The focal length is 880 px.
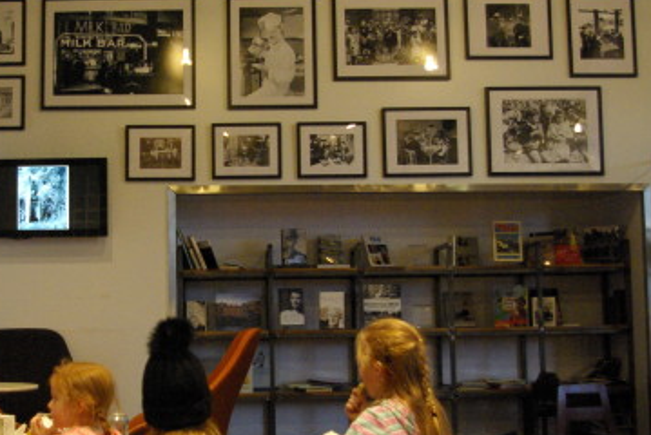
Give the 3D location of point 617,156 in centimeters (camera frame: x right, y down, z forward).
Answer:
(194, -41, 630)

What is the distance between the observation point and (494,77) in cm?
627

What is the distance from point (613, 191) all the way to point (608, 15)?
1.21m

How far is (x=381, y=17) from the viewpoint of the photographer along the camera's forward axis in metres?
6.19

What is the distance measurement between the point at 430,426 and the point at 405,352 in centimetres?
20

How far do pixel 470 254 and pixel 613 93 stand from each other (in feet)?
4.76

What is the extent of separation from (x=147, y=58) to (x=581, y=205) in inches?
129

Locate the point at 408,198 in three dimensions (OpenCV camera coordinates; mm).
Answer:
(581, -134, 6436)

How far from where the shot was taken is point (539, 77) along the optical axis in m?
6.32

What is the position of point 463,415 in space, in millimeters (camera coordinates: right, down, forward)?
(952, 1394, 6377)

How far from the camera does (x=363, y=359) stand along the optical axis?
2.43 meters

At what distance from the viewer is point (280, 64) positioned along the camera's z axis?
19.9ft

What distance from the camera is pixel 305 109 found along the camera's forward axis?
6.05 meters

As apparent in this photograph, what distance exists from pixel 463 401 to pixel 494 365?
13.9 inches

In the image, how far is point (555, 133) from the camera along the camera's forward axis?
625 centimetres

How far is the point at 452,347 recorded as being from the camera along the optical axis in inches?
237

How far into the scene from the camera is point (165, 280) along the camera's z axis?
5756 mm

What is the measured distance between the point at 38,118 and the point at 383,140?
2331 millimetres
